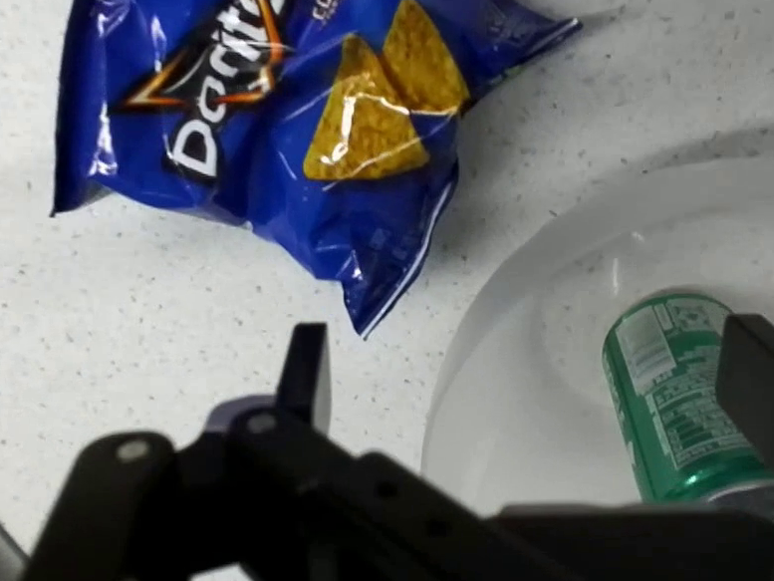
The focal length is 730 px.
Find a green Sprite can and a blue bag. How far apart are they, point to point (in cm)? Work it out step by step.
Green Sprite can: at (693, 456), depth ≈ 22.1 cm
Blue bag: at (237, 121), depth ≈ 23.2 cm
Offset in the image plane ≈ 17.5 cm
Depth offset = 23.2 - 22.1 = 1.1 cm
Total distance = √(offset in the image plane² + depth offset²) = √(17.5² + 1.1²) = 17.5 cm
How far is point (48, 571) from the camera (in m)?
0.08
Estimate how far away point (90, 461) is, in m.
0.10
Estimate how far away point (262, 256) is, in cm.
30.3
